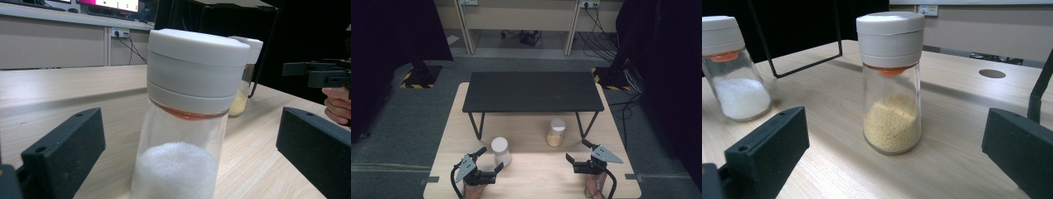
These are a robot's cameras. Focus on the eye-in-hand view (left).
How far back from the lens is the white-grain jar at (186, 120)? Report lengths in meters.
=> The range from the camera to the white-grain jar at (186, 120) is 0.121 m.
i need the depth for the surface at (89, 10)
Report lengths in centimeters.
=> In this image, the depth of the surface at (89, 10) is roughly 170.2 cm.
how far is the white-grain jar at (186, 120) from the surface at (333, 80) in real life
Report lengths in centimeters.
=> Between the surface at (333, 80) and the white-grain jar at (186, 120), the distance is 39.8 cm.
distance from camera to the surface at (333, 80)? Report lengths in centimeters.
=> From the viewpoint of this photo, the surface at (333, 80) is 36.0 cm away.
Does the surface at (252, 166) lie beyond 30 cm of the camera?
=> no
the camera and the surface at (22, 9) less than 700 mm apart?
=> no
